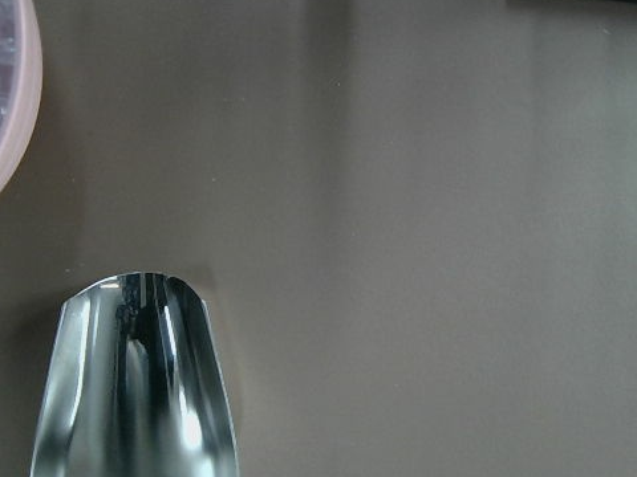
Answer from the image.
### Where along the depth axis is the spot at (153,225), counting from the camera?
It's about 31.5 cm away.

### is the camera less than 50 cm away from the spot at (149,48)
Yes.

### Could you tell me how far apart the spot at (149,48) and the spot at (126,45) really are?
roughly 1.1 cm

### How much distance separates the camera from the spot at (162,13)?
Roughly 31.2 cm from the viewpoint.

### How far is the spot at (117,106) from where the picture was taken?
31.2 cm.

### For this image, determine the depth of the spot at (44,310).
Roughly 31.2 cm.

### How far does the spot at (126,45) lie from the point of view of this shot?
Approximately 31.2 cm.

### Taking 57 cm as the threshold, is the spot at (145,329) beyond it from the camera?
No.

